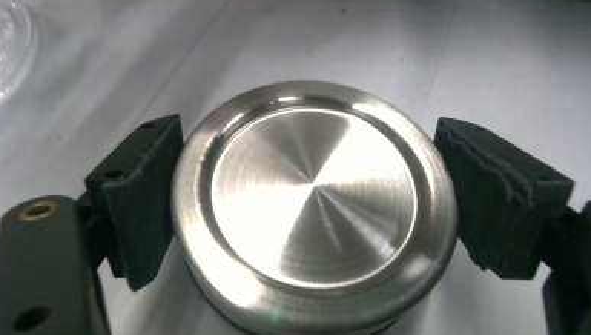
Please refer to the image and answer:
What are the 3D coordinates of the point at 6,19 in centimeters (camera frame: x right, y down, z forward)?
(-11.6, -6.0, 13.1)

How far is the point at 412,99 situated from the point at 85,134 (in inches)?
4.74

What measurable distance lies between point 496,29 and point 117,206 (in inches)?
6.55

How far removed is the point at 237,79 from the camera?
0.128 metres

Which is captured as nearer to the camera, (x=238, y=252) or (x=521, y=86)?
(x=238, y=252)

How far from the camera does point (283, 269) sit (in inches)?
2.83

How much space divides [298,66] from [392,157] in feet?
0.204

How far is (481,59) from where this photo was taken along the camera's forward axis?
5.59 inches

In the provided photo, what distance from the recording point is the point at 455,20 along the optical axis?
150 mm

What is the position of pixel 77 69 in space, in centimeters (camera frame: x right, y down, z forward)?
(-8.3, -3.7, 12.4)

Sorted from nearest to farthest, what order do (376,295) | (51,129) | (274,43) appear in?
(376,295)
(51,129)
(274,43)

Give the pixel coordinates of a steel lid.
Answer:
[315, 211]

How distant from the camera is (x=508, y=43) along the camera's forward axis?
147 millimetres

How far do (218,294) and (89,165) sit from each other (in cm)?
7.2

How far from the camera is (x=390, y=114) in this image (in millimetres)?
94

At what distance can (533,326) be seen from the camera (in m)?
0.100

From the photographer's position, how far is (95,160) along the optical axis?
110 millimetres

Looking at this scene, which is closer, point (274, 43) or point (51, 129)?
point (51, 129)
